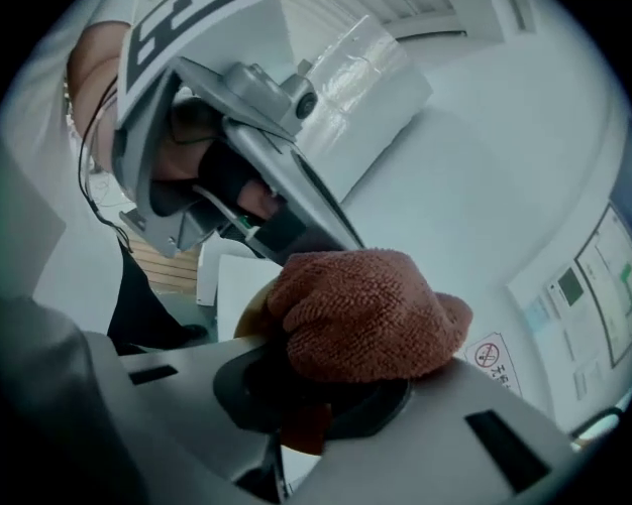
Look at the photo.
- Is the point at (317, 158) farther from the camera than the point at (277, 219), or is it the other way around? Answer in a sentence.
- Comparing the point at (317, 158) with the point at (277, 219), the object at greater depth is the point at (317, 158).
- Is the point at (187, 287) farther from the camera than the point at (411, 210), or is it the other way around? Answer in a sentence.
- Comparing the point at (187, 287) with the point at (411, 210), the object at greater depth is the point at (187, 287).
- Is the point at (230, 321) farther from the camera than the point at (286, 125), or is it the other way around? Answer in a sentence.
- Comparing the point at (230, 321) with the point at (286, 125), the object at greater depth is the point at (230, 321).
